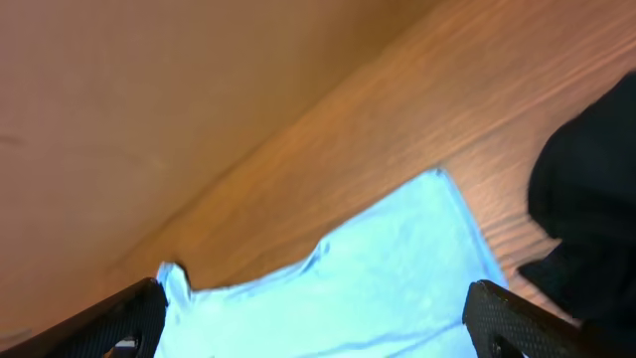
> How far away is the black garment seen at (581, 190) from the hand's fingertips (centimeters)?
30.0 centimeters, roughly.
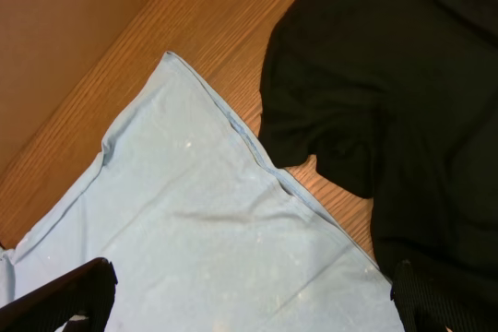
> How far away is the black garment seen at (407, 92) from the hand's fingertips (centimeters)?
33.6 centimeters, roughly.
